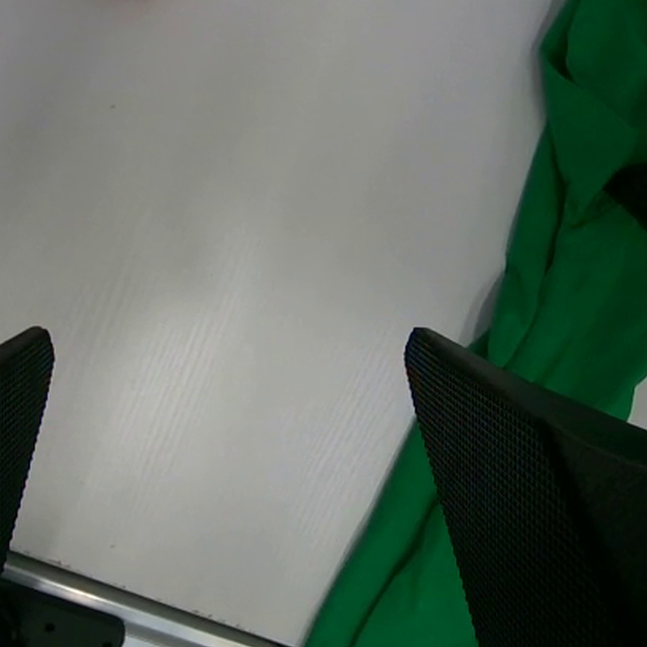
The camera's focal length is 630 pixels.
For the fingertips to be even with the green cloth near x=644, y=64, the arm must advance 28.6 centimeters.
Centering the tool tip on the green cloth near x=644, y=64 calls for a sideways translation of 27.5 centimeters right.
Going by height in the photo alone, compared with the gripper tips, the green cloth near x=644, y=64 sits higher.
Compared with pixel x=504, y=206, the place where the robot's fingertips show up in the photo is lower.
